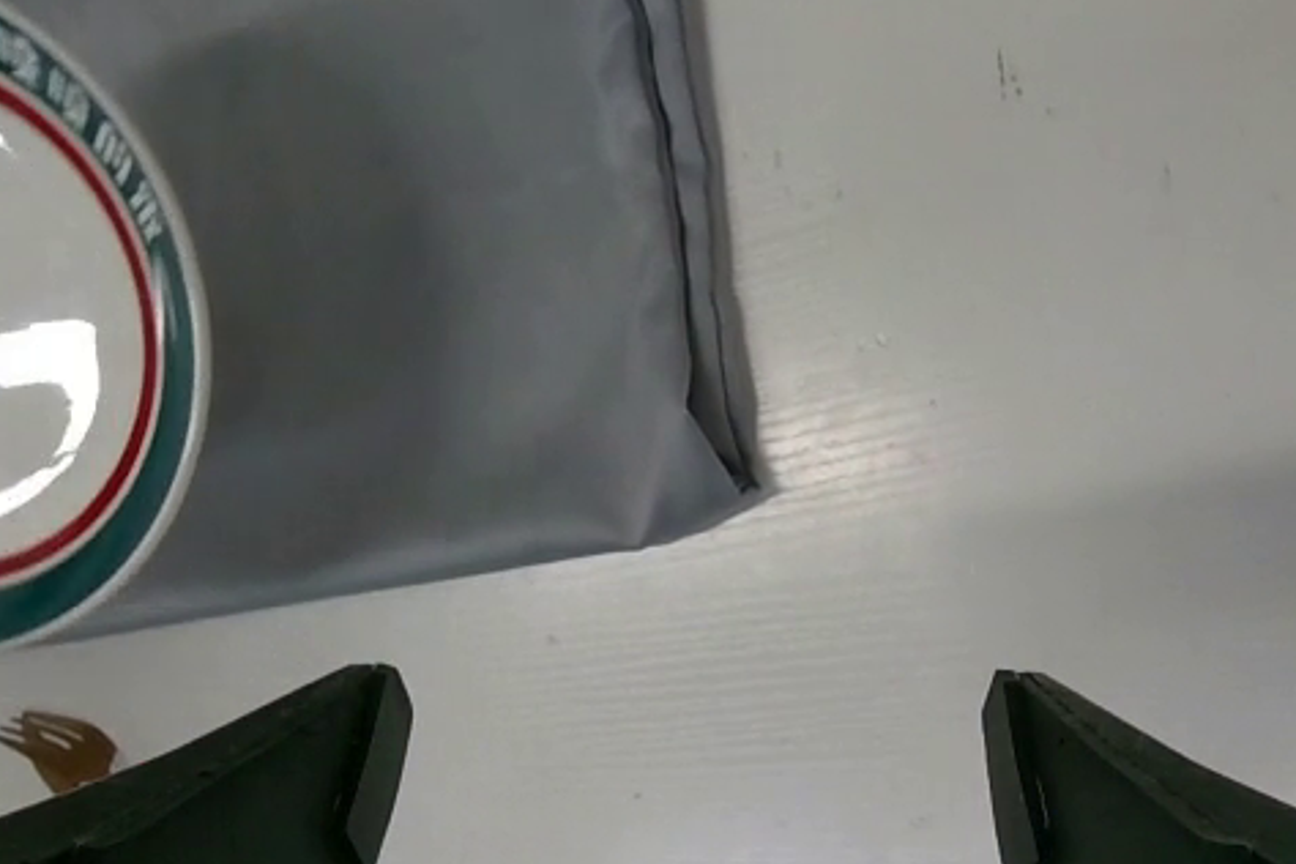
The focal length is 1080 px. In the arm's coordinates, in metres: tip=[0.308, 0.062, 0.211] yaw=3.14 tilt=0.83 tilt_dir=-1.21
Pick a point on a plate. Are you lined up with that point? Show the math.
Plate: pixel (17, 304)
Going straight down, the gripper lands at: (950, 554)
Gap right in the image ≈ -0.261 m
Gap up in the image ≈ 0.076 m
Image right, in the arm's axes = (cos(yaw), sin(yaw)) = (cos(3.14), sin(3.14)) = (-1.000, 0.002)
Image up, in the arm's axes = (-sin(yaw), cos(yaw)) = (-0.002, -1.000)
Move = gap right * image right + gap up * image up = -0.261 * (-1.000, 0.002) + 0.076 * (-0.002, -1.000) = (0.261, -0.077) m
Goal = tip + move = (0.308, 0.062) + (0.261, -0.077) = (0.569, -0.015) m
Distance to move = sqrt(0.261^2 + (-0.077)^2) = 0.272 m
Lined up (within 0.02 m)? 0.272 >= 0.02, so no
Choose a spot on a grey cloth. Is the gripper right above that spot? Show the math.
Grey cloth: pixel (425, 118)
Going straight down, the gripper lands at: (950, 554)
Gap right in the image ≈ -0.181 m
Gap up in the image ≈ 0.146 m
Image right, in the arm's axes = (cos(yaw), sin(yaw)) = (cos(3.14), sin(3.14)) = (-1.000, 0.002)
Image up, in the arm's axes = (-sin(yaw), cos(yaw)) = (-0.002, -1.000)
Move = gap right * image right + gap up * image up = -0.181 * (-1.000, 0.002) + 0.146 * (-0.002, -1.000) = (0.181, -0.146) m
Goal = tip + move = (0.308, 0.062) + (0.181, -0.146) = (0.489, -0.084) m
Distance to move = sqrt(0.181^2 + (-0.146)^2) = 0.233 m
Lined up (within 0.02 m)? 0.233 >= 0.02, so no
